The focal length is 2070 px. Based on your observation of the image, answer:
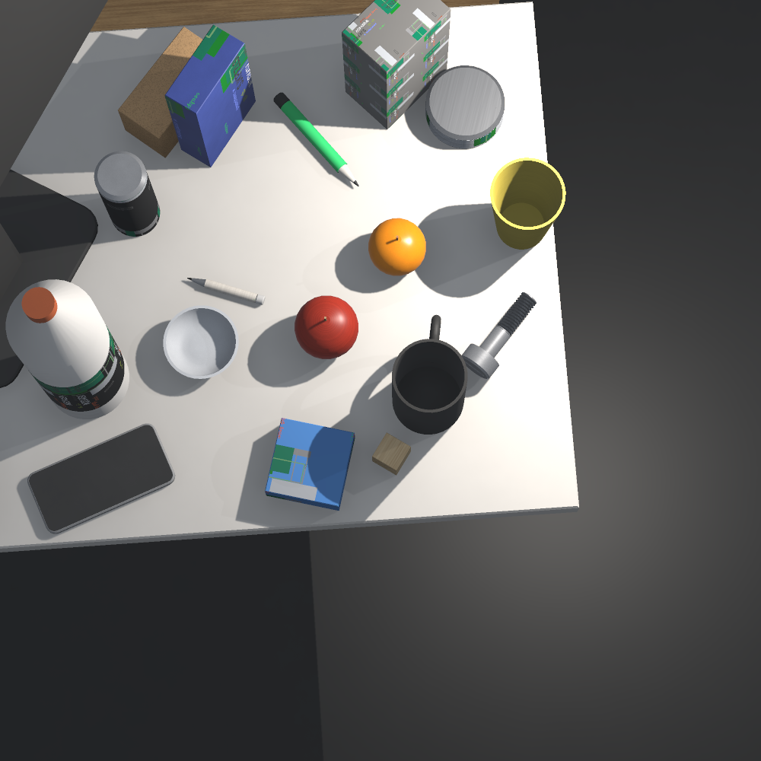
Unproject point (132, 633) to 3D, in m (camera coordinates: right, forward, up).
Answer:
(-0.359, 2.989, -0.366)

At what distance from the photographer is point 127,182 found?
2.089 meters

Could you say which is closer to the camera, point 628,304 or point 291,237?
point 291,237

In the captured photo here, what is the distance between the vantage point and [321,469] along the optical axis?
2.130 meters

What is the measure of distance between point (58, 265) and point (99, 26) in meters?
0.753

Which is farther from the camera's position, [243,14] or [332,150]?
[243,14]

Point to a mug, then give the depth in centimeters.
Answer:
(429, 383), 217.4 centimeters

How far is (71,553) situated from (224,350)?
92.5 centimetres

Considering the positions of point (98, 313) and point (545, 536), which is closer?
point (98, 313)

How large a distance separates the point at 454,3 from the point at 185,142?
2.567ft

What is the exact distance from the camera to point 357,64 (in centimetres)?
213.1

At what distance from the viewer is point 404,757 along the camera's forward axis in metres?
2.947

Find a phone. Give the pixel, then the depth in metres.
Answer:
(100,478), 2.150 metres

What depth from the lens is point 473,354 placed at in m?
2.148

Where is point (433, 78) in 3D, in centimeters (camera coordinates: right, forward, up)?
(5.7, 223.5, 32.6)

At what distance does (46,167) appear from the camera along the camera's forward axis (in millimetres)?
2234

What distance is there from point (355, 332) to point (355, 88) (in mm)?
269

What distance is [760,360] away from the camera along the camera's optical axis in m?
3.072

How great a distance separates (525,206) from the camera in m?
2.216
